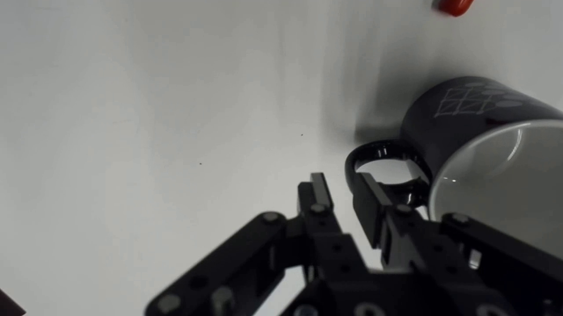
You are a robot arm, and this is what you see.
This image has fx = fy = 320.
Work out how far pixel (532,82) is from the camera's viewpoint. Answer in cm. 21.6 centimetres
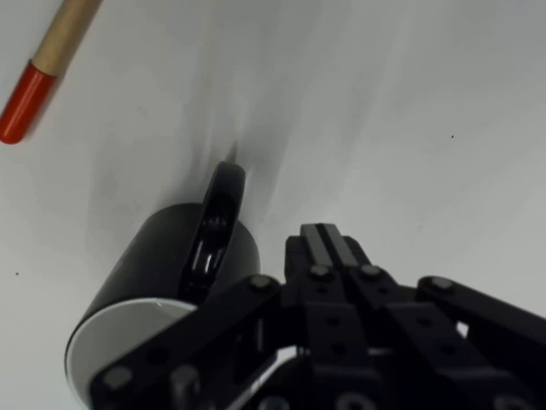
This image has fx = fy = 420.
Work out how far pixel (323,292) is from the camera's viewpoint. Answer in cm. 11.9 centimetres
